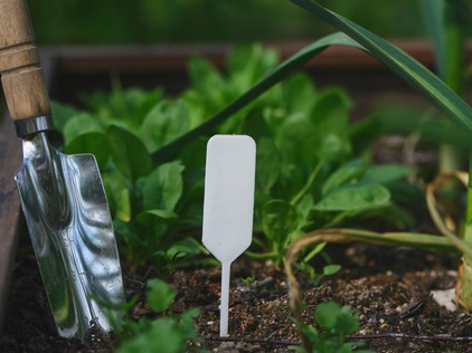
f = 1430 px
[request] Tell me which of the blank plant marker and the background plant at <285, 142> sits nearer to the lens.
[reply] blank plant marker
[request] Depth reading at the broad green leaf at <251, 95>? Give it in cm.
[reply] 99
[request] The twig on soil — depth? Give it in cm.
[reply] 90
